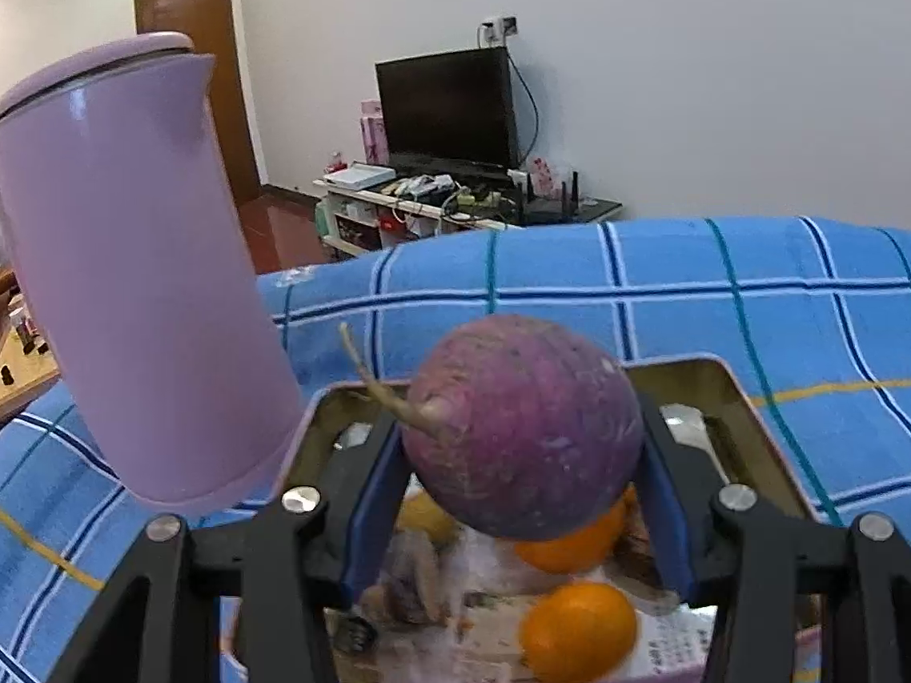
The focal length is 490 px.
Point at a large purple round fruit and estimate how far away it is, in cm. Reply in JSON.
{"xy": [526, 431], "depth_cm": 8.1}
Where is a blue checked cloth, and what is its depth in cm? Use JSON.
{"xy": [886, 355], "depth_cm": 25.9}
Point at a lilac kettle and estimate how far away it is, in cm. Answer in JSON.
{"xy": [108, 178], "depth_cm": 14.1}
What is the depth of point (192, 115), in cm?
17.2
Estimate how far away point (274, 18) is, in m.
2.817
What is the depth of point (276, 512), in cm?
7.2
